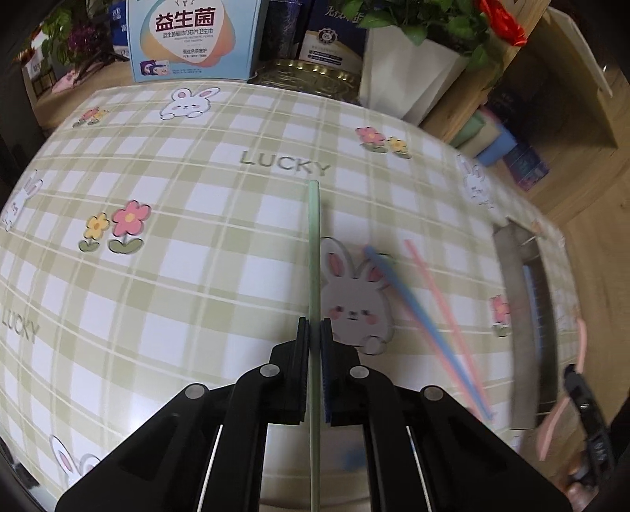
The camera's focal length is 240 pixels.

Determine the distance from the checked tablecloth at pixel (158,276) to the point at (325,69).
54.2 centimetres
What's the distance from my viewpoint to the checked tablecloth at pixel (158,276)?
15.7 centimetres
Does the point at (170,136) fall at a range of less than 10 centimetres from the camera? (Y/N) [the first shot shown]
N
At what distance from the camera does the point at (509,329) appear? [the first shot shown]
22.3 centimetres
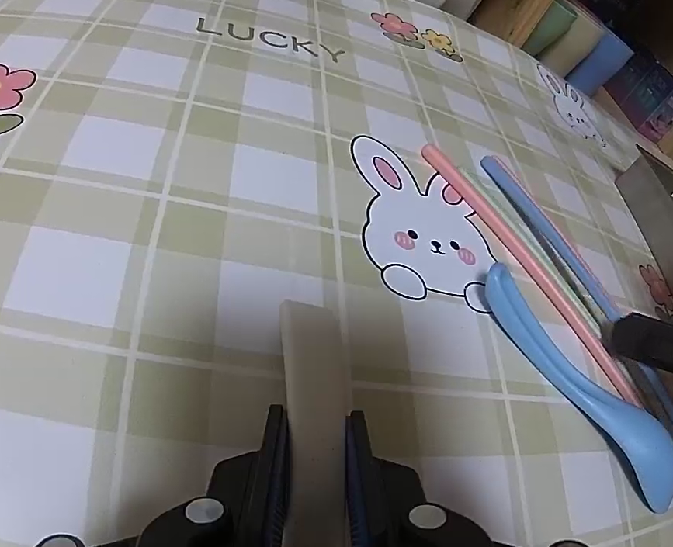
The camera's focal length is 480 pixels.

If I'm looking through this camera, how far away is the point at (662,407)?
20.7 centimetres
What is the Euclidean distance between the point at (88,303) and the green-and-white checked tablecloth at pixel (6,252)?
3.4 centimetres
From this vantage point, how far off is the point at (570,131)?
37.9 centimetres
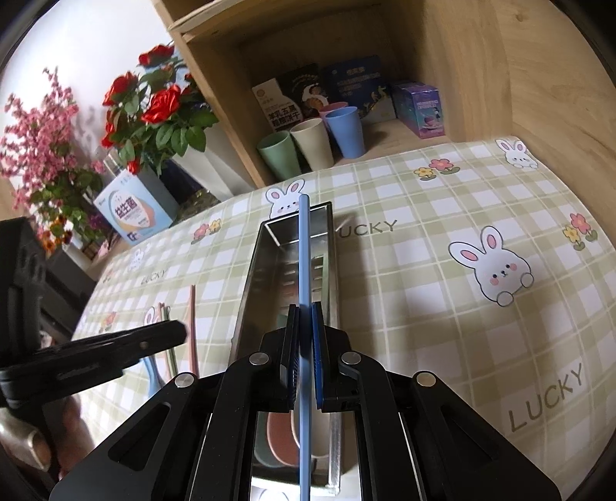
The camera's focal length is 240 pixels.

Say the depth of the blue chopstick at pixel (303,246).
14.6 centimetres
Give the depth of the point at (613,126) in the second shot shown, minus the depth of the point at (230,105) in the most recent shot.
11.0 centimetres
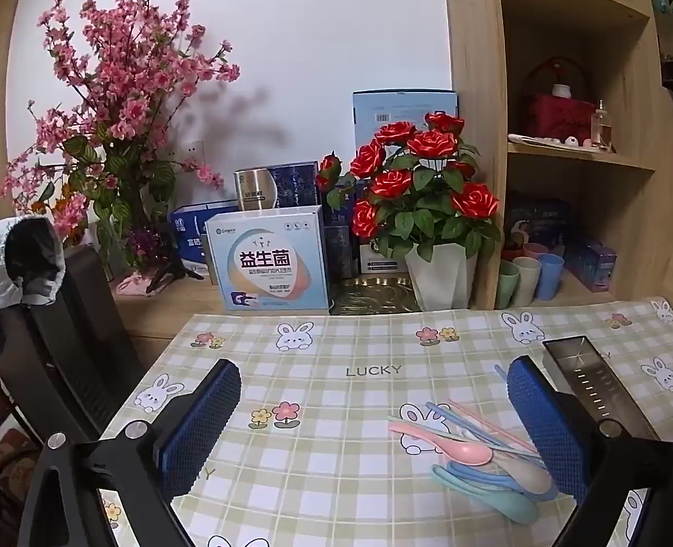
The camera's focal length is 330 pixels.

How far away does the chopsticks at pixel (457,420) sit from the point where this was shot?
40.6 centimetres
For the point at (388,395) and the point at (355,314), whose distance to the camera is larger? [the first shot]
the point at (355,314)
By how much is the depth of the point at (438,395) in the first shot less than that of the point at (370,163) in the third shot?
32.6 centimetres
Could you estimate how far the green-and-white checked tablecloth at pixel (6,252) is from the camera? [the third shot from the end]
12.3 centimetres
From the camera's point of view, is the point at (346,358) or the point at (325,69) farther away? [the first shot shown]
the point at (325,69)
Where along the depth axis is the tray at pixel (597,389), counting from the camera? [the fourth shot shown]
39.1 centimetres
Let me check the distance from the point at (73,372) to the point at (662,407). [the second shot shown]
27.0 centimetres
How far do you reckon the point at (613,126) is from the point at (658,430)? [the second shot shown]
42.3 centimetres
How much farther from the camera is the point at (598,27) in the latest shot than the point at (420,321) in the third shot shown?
28.1 centimetres
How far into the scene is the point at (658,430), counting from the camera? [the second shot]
17.1 centimetres
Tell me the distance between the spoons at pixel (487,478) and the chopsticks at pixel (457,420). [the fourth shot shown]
10.3 centimetres
